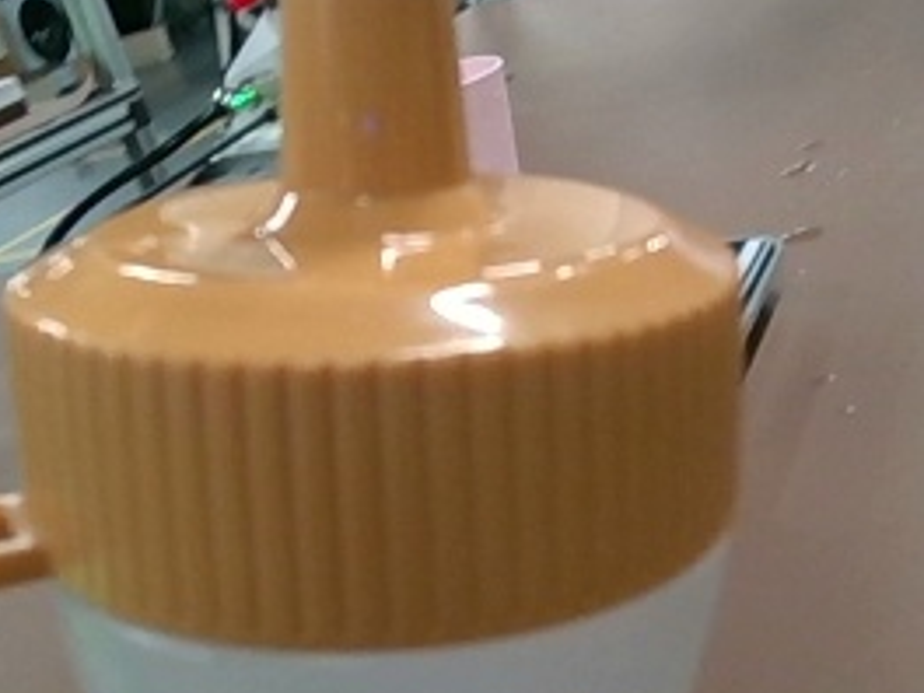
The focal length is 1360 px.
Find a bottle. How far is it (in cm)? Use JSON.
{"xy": [376, 418], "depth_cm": 7.2}
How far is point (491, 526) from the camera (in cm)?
7.5
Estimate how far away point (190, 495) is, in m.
0.074
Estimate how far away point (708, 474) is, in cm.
8.3
